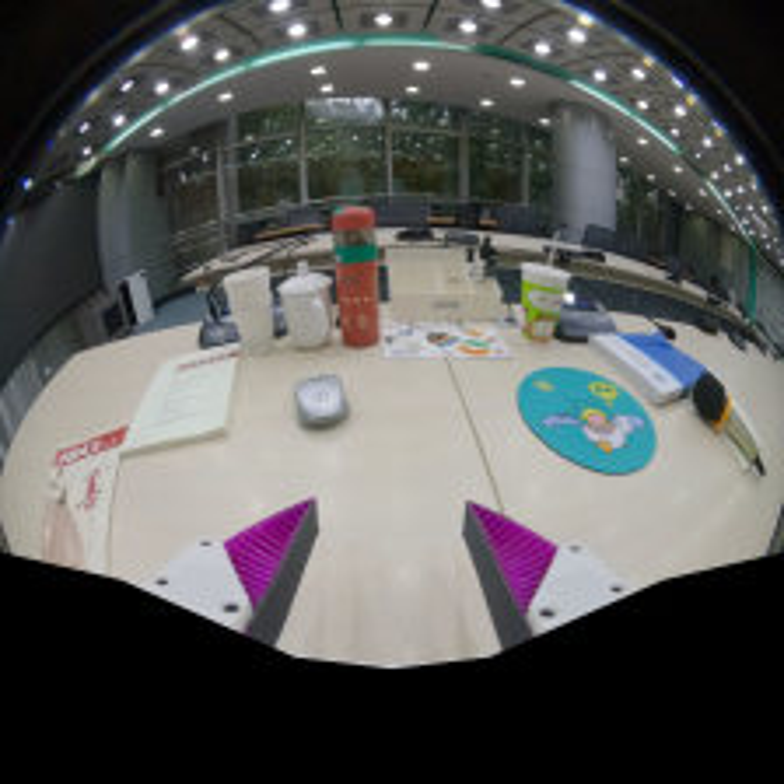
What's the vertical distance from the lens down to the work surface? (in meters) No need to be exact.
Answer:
The camera is at 0.23 m.
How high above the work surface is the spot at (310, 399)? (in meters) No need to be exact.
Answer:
It's 0.03 m up.
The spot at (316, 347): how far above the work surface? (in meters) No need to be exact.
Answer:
Its height is 0.00 m.
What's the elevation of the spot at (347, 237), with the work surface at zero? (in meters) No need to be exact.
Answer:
Its height is 0.18 m.
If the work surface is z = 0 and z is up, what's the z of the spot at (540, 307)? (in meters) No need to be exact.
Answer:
Its height is 0.07 m.
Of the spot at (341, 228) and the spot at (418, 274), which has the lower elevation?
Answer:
The spot at (418, 274) is lower.
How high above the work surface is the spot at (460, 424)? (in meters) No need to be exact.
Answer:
Its height is 0.00 m.
